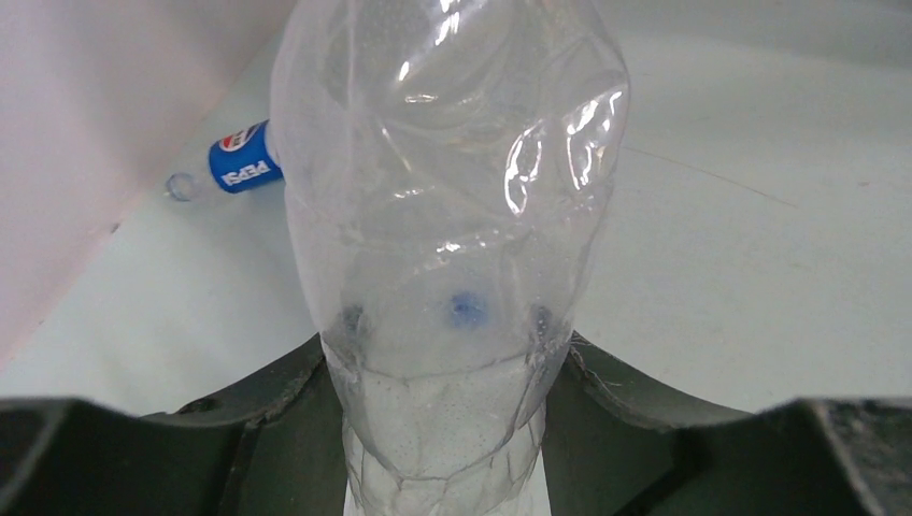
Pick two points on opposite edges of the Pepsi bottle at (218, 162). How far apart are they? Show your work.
True size ≈ 5.0 cm
Opposite edges: (212, 144), (230, 193)
Size in the image = √((230 - 212)² + (193 - 144)²) = 52 px
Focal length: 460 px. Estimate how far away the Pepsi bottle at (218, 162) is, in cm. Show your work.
Depth = focal length × true size / size in the image = 460 × 5.0 / 52 = 44.2 cm
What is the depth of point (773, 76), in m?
0.326
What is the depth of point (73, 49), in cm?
48.0
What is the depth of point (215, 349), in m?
0.421
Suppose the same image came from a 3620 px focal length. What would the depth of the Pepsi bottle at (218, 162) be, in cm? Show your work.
Depth = focal length × true size / size in the image = 3620 × 5.0 / 52 = 348.1 cm
